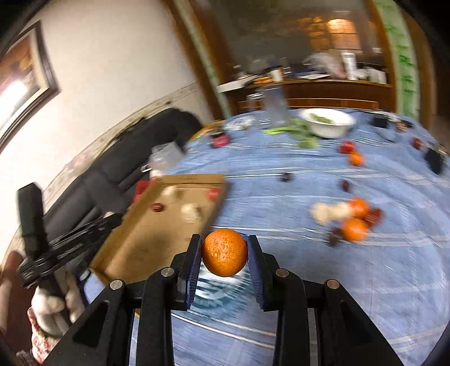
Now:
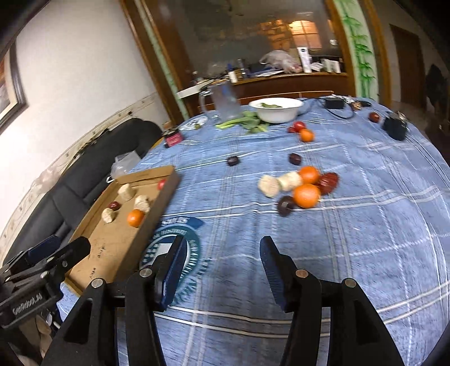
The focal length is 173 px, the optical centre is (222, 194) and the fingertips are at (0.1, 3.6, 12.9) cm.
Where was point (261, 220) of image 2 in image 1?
[312, 248]
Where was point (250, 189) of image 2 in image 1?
[302, 212]
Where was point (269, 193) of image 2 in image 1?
[320, 221]
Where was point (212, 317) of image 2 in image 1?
[260, 334]
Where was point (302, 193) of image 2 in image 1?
[351, 226]
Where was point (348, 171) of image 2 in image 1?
[391, 206]
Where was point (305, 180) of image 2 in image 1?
[355, 213]
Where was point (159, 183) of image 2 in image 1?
[209, 191]
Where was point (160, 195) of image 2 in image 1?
[212, 207]
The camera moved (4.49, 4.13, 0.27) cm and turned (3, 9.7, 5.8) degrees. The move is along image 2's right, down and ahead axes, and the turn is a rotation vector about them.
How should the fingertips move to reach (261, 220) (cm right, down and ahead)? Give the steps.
Match in image 1: (312, 248)
Lens distortion: too large to triangulate
Depth ≈ 22.4 cm
Right of the camera ≈ 5.2 cm
Down from the camera ≈ 3.4 cm
From the fingertips = (right, down, depth) − fingertips = (5.2, 3.4, 22.4) − (0.1, 3.6, 12.9) = (5.1, -0.2, 9.5) cm
Is that point where the fingertips would close? no
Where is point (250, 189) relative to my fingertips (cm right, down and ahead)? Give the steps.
Match in image 1: (302, 212)
Lens distortion: small
Without the rotation = (302, 212) rotated by (-3, -9.7, -5.8) degrees = (271, 214)
Disparity in y = 214 − 189 = 25 px
Pixels from centre = 214 − 194 = 20 px
Depth = (focal length × move down − pixels from centre × move ahead) ÷ disparity = (173 × 4.13 − 20 × 0.27) ÷ 25 = (714.49 − 5.4) ÷ 25 = 709.09 ÷ 25 = 28.4 cm
Right of the camera = (x − centre x) × depth ÷ focal length = (250 − 222) × 28.4 ÷ 173 = 4.6 cm
Down from the camera = (y − centre y) × depth ÷ focal length = (189 − 194) × 28.4 ÷ 173 = -0.8 cm
From the fingertips = (right, down, depth) − fingertips = (4.6, -0.8, 28.4) − (0.1, 3.6, 12.9) = (4.5, -4.4, 15.5) cm
Is that point where the fingertips would close? no
